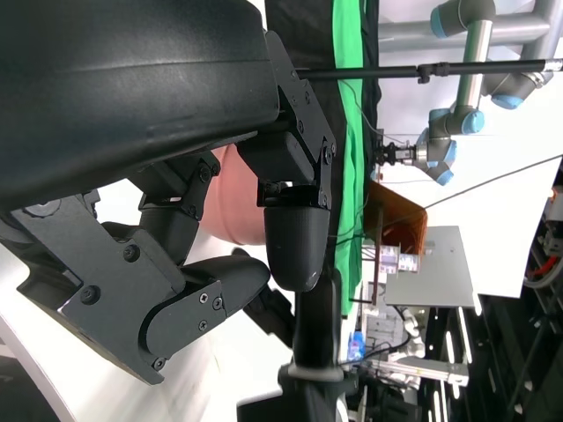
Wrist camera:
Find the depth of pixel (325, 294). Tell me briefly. Pixel (325, 294) sits 11.7 in from the camera.
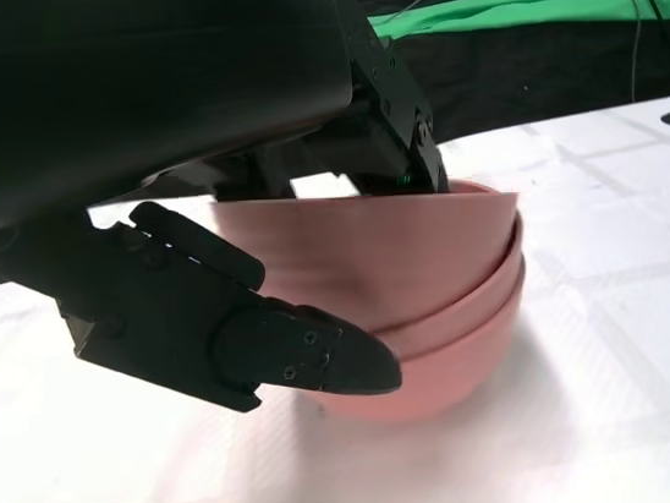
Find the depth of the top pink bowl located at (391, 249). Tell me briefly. The top pink bowl located at (391, 249) sits 5.5 in from the camera.
